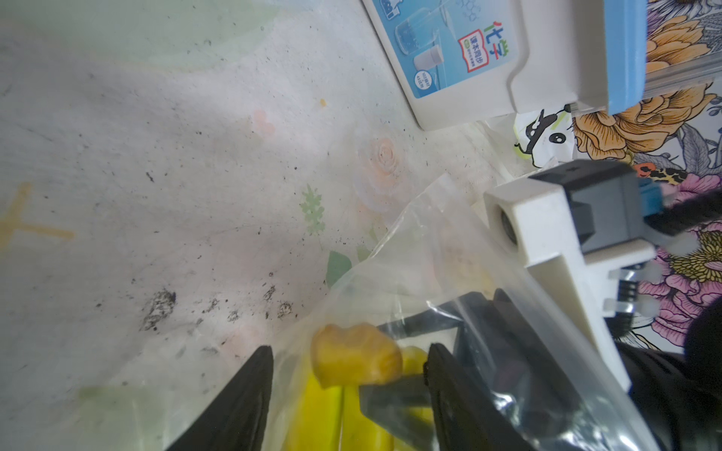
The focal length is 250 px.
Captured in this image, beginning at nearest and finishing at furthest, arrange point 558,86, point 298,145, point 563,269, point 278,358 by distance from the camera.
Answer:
point 563,269 → point 278,358 → point 298,145 → point 558,86

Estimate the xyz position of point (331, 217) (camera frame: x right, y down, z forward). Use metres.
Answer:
(-0.017, -0.001, 0.204)

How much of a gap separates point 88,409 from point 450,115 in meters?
0.327

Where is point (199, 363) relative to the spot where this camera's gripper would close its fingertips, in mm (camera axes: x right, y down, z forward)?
(-81, 21, 37)

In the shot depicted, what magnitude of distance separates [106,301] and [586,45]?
0.321 metres

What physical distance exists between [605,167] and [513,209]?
37 millimetres

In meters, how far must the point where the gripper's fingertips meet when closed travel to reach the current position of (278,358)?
0.091

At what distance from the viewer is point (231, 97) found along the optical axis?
0.503 feet

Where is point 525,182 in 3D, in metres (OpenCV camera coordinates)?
(0.079, -0.015, 0.116)

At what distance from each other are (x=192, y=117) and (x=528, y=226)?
17.1 centimetres

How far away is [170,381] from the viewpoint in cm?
12.3

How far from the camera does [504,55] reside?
8.35 inches

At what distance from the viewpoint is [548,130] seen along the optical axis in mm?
507

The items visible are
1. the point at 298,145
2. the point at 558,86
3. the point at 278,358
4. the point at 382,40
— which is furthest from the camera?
the point at 382,40

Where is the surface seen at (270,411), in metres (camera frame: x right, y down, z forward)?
(-0.051, 0.112, 0.157)

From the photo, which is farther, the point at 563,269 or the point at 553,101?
the point at 553,101

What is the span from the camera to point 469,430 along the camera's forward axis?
0.217 ft

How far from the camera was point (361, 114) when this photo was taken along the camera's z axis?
239 millimetres

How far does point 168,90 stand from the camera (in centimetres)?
13.1

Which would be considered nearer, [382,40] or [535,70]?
[535,70]

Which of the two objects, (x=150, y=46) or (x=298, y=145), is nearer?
(x=150, y=46)

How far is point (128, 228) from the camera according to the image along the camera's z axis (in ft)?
0.380

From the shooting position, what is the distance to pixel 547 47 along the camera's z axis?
0.639ft

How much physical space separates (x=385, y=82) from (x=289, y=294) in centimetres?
22.0

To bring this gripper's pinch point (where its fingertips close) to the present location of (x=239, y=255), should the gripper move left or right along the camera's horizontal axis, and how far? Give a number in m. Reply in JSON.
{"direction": "left", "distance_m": 0.067}

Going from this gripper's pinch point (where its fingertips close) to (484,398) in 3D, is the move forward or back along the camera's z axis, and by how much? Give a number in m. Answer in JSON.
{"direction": "back", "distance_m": 0.027}

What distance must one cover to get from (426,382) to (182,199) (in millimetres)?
145
